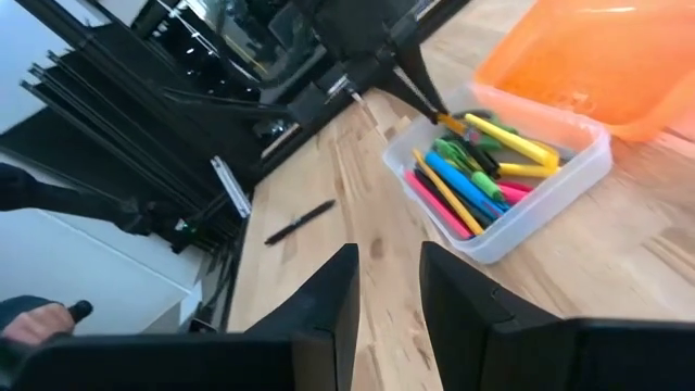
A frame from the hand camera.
the box located at (566, 129) relative to the jaws, all three axes please
A rough figure will do.
0.15 m to the right, 0.01 m up, 0.18 m forward
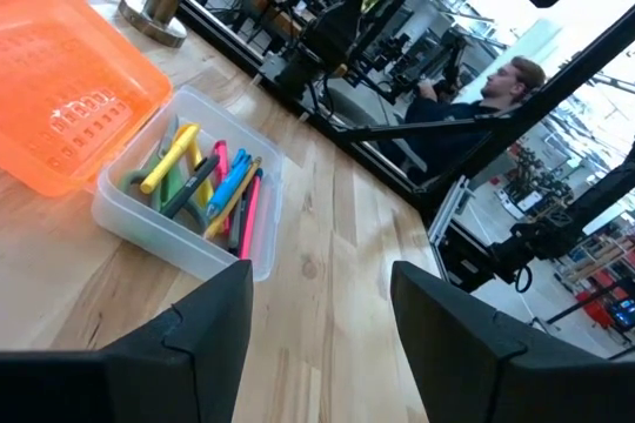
the lid relative to the jaws, all three axes please
A rough figure will do.
0.21 m to the left, 0.05 m up, 0.21 m forward
